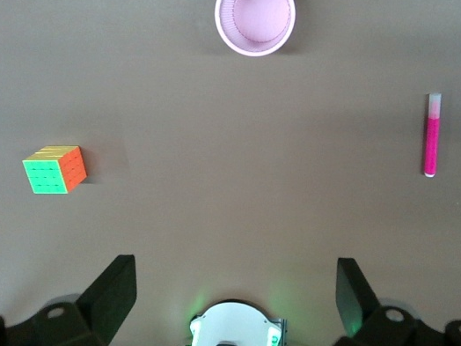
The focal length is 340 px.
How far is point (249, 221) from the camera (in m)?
0.605
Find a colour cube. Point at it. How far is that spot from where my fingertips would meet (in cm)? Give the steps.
Where the fingertips would meet: pixel (236, 278), depth ≈ 16.4 cm
Colour cube: pixel (54, 168), depth ≈ 52.9 cm
Forward = object depth − fingertip depth = 52.9 − 16.4 = 36.5 cm
Right of the fingertips ≈ -30.6 cm
Down from the fingertips ≈ -3.2 cm
Total distance = √(forward² + right² + down²) = √(36.5² + (-30.6)² + (-3.2)²) = 47.7 cm
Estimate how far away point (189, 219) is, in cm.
61.6
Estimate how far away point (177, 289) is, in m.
0.686
